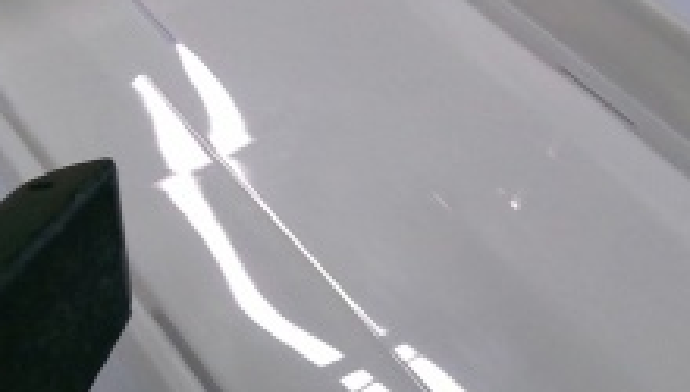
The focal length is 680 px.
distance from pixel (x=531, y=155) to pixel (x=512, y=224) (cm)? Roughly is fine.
Roughly 3cm
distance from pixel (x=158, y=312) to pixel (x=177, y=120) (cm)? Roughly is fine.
Roughly 6cm
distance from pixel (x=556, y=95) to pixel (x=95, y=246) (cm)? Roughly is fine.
Roughly 21cm
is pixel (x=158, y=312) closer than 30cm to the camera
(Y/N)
Y
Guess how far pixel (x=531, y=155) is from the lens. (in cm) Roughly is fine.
Roughly 23cm
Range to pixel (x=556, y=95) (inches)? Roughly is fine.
Roughly 10in
